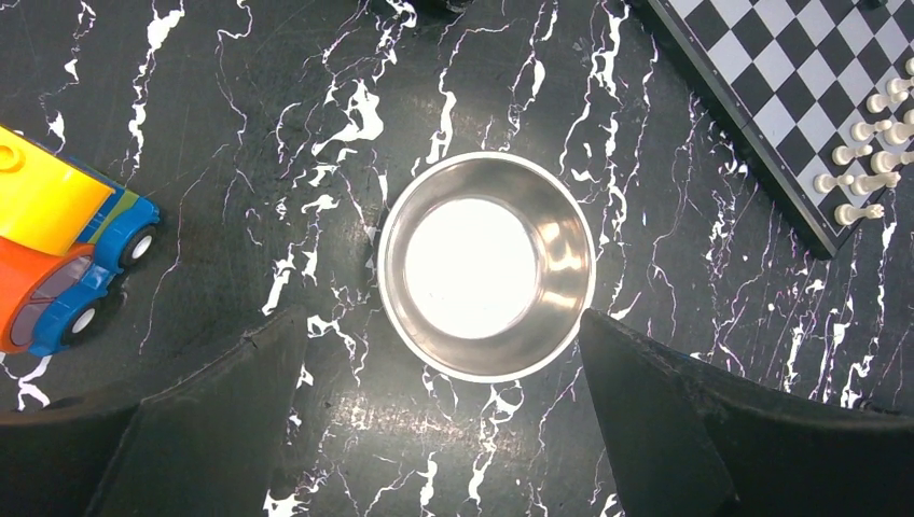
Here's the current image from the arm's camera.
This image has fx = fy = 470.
- Sweeping sideways from the photo's centre, which direction gets you to the edge without ever passing the toy car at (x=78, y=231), right or left?
- right
- Would the NumPy slice img[:, img.shape[1] // 2:] include the toy car?
- no
